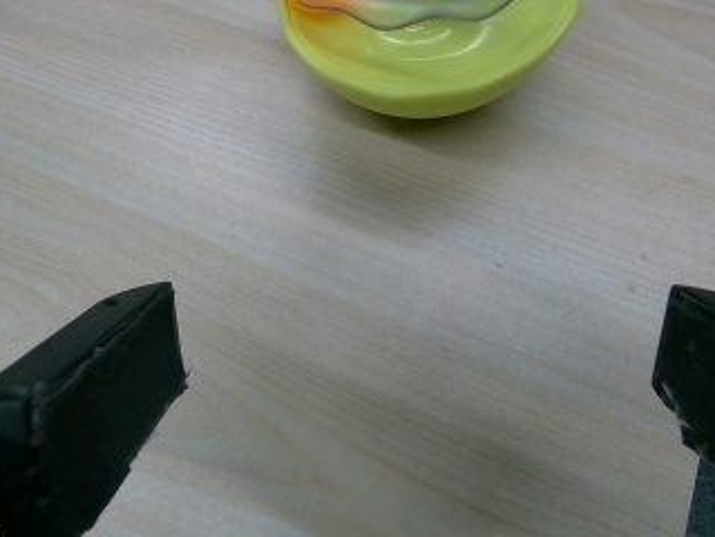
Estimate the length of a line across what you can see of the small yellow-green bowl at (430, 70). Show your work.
True size ≈ 6.3 cm
Edges: (302, 59), (541, 59)
Apparent size = 541 − 302 = 239 px
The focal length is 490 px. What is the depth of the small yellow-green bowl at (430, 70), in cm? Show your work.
Distance = focal length × true size / apparent size = 490 × 6.3 / 239 = 12.9 cm
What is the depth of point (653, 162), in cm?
15.8
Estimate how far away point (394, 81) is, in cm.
12.5
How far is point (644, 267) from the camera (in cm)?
14.6
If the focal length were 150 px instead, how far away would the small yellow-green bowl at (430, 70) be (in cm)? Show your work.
Distance = focal length × true size / apparent size = 150 × 6.3 / 239 = 4.0 cm
